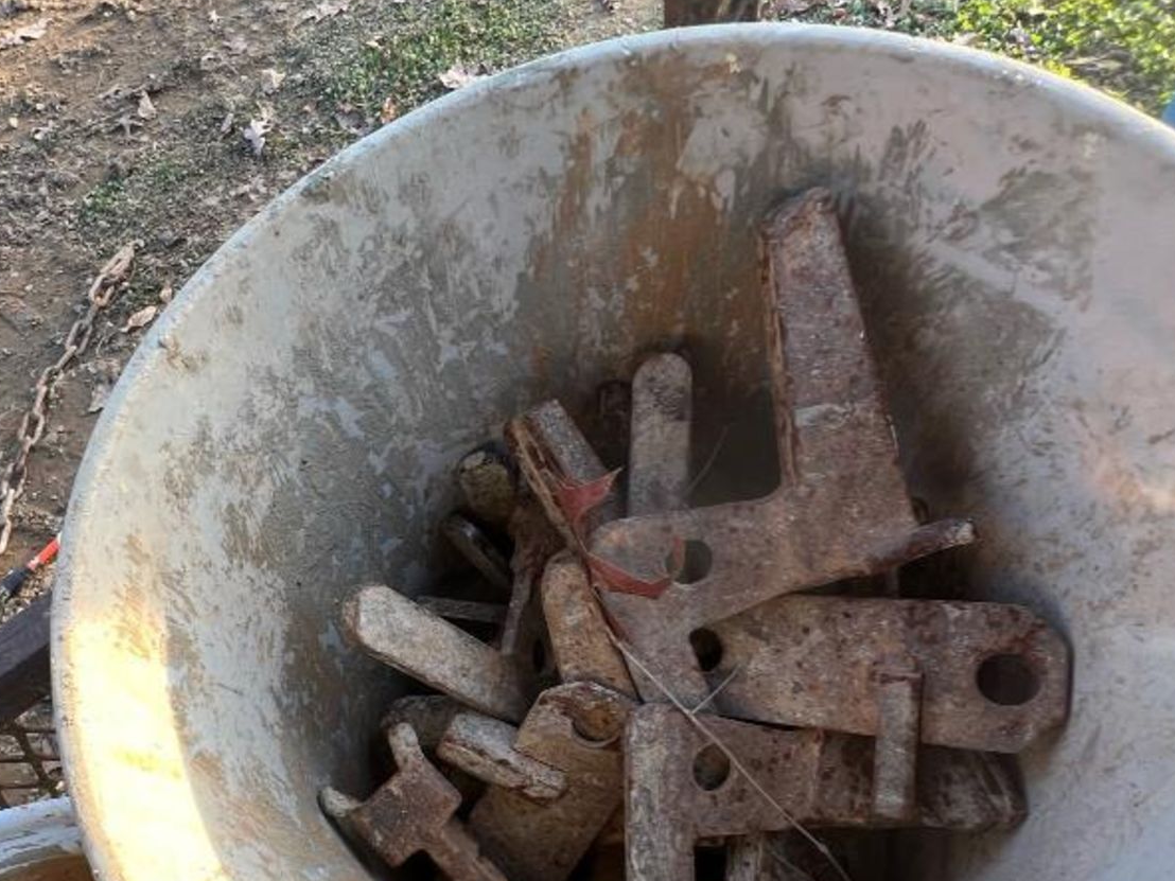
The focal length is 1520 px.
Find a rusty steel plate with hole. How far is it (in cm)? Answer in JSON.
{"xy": [813, 457], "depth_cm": 50.3}
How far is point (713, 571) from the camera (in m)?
0.521
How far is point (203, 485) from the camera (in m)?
0.472
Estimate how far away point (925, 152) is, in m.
0.481
